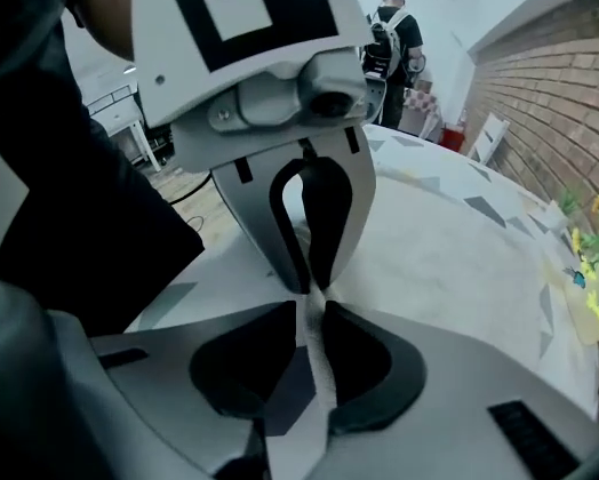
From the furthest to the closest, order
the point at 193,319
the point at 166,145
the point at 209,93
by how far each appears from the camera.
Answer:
1. the point at 166,145
2. the point at 193,319
3. the point at 209,93

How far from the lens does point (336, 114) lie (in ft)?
0.272

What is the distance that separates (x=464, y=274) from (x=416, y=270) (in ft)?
0.196

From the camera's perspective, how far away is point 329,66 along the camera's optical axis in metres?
0.057

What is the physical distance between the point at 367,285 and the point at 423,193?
17.7cm

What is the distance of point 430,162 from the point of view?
268mm

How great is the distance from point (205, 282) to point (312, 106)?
0.533ft

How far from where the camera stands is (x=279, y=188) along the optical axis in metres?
0.108

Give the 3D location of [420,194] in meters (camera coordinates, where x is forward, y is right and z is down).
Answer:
(0.210, 0.174, -0.063)

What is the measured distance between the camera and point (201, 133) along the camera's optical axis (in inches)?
3.22

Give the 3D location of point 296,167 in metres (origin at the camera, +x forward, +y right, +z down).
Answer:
(0.105, -0.002, -0.047)

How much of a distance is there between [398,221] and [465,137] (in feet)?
6.252

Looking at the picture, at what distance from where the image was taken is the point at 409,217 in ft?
0.605

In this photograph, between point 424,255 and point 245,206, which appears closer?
point 245,206

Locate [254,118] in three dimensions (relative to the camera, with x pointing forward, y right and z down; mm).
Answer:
(76, -25, -62)

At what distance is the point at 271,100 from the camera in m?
0.073

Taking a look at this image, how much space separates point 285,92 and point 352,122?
50 millimetres

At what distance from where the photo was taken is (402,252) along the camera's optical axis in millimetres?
158

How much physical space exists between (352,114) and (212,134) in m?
0.086

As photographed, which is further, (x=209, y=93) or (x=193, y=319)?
(x=193, y=319)

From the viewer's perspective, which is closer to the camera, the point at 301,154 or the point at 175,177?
the point at 301,154

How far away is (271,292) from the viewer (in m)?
0.144

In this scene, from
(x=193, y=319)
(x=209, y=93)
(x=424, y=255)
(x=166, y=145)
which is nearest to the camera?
(x=209, y=93)
